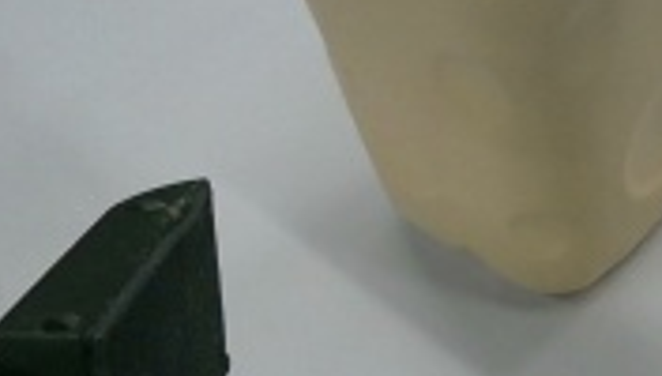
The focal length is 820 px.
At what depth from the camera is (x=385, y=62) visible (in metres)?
0.191

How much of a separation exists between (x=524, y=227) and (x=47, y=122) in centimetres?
23.8

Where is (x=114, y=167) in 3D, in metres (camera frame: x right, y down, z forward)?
(-0.083, -0.007, 0.331)

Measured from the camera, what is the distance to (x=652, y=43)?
0.176 m

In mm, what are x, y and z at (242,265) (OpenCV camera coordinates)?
(-28, 26, 275)

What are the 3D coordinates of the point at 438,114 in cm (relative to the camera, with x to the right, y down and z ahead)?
(2.5, -1.7, 18.9)

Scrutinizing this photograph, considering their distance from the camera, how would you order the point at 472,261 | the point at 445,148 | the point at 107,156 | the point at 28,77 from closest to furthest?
1. the point at 445,148
2. the point at 472,261
3. the point at 107,156
4. the point at 28,77

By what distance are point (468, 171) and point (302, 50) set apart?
0.163 metres

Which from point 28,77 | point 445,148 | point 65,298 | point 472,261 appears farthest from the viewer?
point 28,77

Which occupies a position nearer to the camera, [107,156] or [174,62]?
[107,156]

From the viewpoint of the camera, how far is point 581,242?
20.5 centimetres

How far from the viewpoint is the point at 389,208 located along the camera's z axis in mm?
272

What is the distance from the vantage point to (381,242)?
263 mm

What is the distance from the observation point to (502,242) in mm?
213

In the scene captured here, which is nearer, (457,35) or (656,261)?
(457,35)

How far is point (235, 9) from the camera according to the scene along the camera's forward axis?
0.382 m

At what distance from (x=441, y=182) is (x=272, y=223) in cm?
8.7

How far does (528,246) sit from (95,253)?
14.2cm

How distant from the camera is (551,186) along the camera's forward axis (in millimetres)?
188

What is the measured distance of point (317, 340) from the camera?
244mm

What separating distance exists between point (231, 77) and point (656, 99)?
0.653ft

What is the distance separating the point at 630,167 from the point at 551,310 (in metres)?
0.052

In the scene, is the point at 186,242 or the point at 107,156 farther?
the point at 107,156
